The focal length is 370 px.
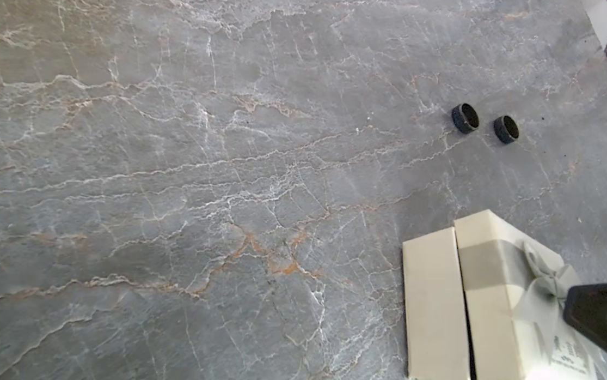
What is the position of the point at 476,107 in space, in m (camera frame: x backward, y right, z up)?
(-0.338, 0.140, 0.063)

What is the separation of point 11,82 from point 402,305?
0.701ft

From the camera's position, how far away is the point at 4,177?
0.118 m

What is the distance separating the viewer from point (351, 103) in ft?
0.804

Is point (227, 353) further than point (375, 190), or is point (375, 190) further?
point (375, 190)

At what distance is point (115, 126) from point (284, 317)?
0.110 metres

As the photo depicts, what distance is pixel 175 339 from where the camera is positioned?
5.35 inches

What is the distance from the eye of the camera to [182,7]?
0.627 feet

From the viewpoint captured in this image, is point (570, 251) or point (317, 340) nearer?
point (317, 340)

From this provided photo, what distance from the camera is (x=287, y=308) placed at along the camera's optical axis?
17.0 cm

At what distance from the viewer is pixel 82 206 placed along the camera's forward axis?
131 mm

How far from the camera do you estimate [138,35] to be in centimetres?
17.0

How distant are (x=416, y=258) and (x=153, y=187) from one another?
148mm

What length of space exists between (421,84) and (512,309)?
176mm

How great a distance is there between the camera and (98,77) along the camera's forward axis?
0.151m

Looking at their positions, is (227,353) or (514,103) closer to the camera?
(227,353)

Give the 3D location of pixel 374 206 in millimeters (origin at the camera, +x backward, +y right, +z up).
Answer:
(-227, 40, -10)

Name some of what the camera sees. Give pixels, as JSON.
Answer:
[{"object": "rings", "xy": [465, 119]}]
